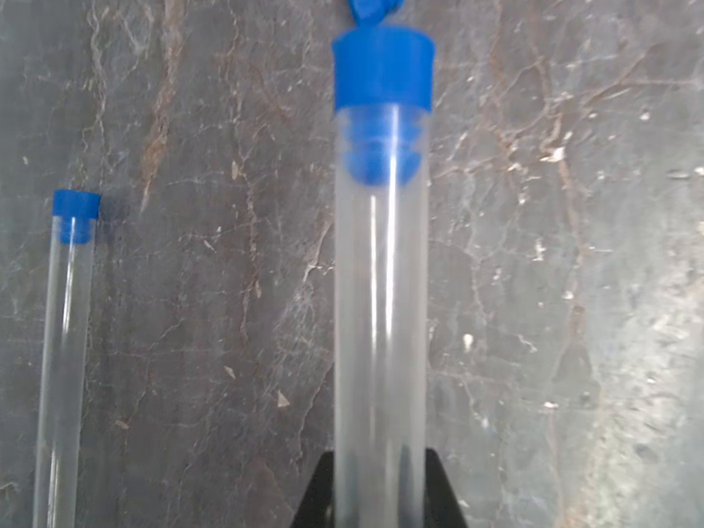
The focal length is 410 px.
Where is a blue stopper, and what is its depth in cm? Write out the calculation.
Pixel: (76, 204)
Edges: (71, 243), (77, 190)
Apparent size = sqrt((77 - 71)**2 + (243 - 190)**2) = 53 px
Physical size ~ 2.1 cm
Distance = focal length * physical size / apparent size = 410 * 2.1 / 53 = 16.2 cm
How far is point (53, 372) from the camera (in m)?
0.18
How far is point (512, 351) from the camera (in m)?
0.15
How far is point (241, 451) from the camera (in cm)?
16.3
